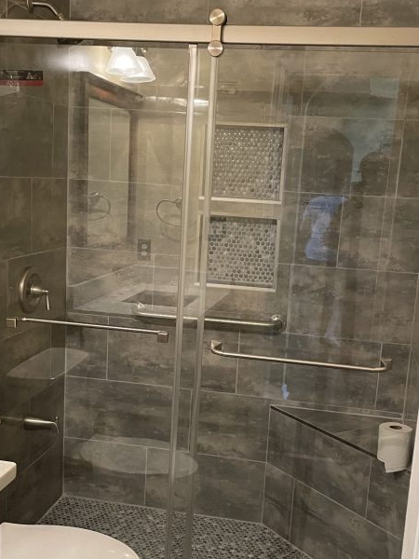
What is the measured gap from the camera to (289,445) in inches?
109

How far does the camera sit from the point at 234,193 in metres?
2.63

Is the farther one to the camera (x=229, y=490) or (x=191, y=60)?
(x=229, y=490)

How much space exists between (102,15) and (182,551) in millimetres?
2234

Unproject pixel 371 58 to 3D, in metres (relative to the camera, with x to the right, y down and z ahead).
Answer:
(0.54, -0.74, 2.42)

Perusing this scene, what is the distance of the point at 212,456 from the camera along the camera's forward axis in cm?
268

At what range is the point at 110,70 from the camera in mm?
2468

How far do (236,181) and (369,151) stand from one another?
19.1 inches

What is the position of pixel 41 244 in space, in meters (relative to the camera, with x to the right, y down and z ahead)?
(-0.62, -0.13, 2.62)

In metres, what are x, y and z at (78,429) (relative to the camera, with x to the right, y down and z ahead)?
(-0.52, 0.60, 2.79)

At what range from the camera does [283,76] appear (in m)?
2.53

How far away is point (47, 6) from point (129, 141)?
0.62 meters

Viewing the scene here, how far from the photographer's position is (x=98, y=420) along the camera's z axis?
2783 millimetres

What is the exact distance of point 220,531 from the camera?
2.74m

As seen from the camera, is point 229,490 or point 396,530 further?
point 229,490

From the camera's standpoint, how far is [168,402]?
8.57 feet

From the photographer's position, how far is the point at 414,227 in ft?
8.37

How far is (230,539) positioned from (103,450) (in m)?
0.61

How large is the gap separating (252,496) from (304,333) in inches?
27.7

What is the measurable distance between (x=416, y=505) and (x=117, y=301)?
1807mm
